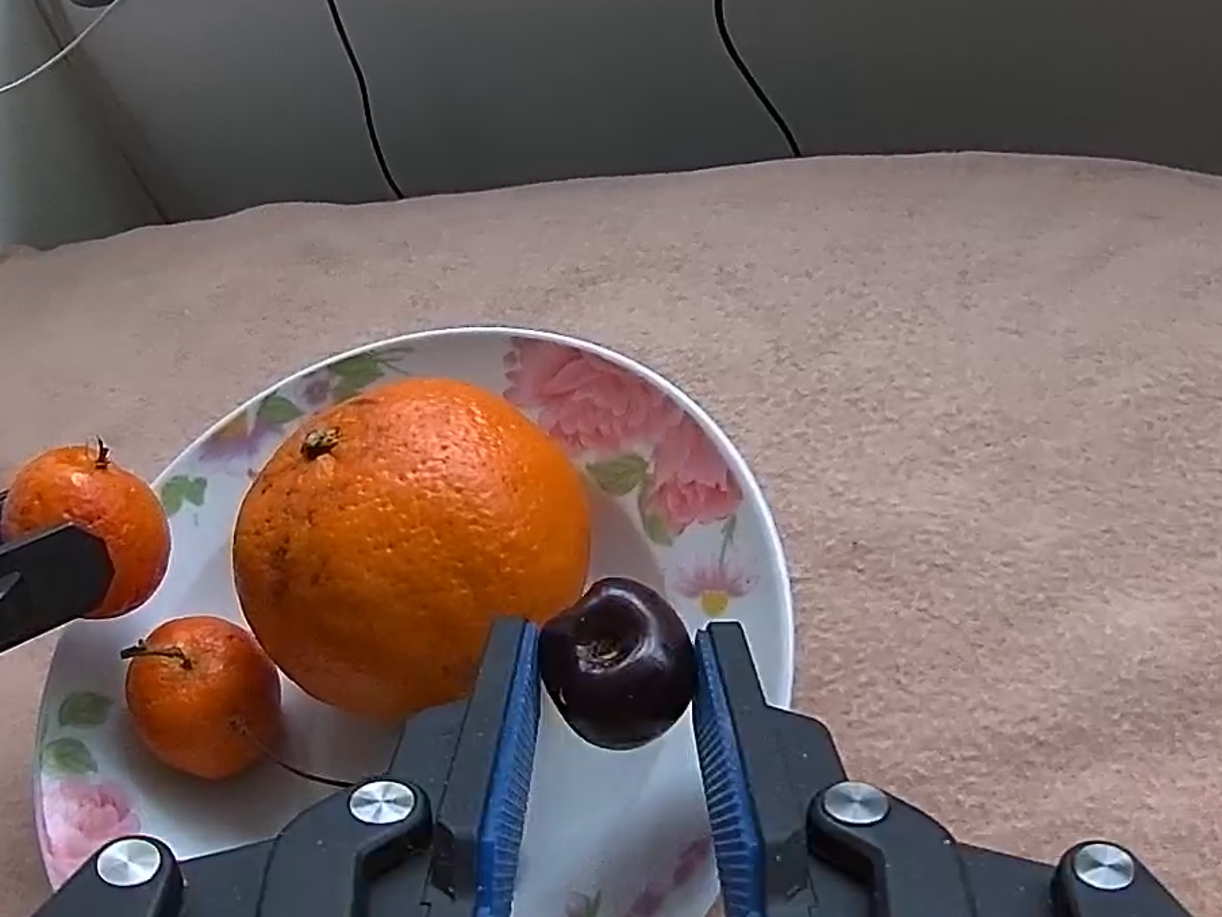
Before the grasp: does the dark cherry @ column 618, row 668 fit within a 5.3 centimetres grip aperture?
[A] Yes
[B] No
[A] Yes
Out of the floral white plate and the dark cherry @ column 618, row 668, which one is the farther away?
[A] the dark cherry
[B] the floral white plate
[B] the floral white plate
